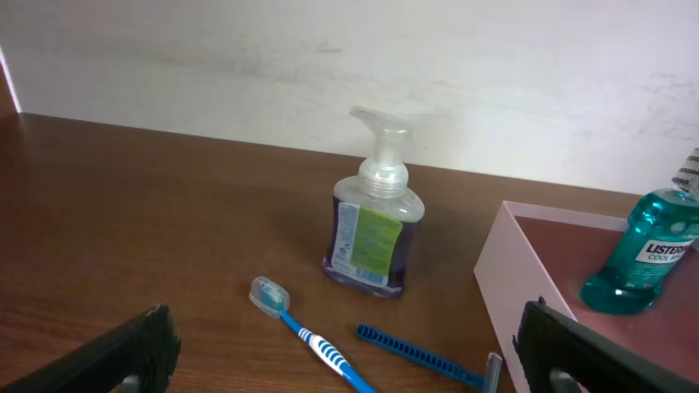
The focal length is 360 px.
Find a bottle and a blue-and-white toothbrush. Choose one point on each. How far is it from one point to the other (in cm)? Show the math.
Bottle: pixel (379, 209), depth ≈ 29.9 cm
Blue-and-white toothbrush: pixel (268, 294), depth ≈ 30.8 cm
Offset in the image plane ≈ 12.1 cm
Depth offset = 30.8 - 29.9 = 0.9 cm
Distance = √(offset in the image plane² + depth offset²) = √(12.1² + 0.9²) = 12.1 cm
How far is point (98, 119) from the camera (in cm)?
62.0
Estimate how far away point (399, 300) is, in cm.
34.1
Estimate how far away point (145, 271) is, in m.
0.334
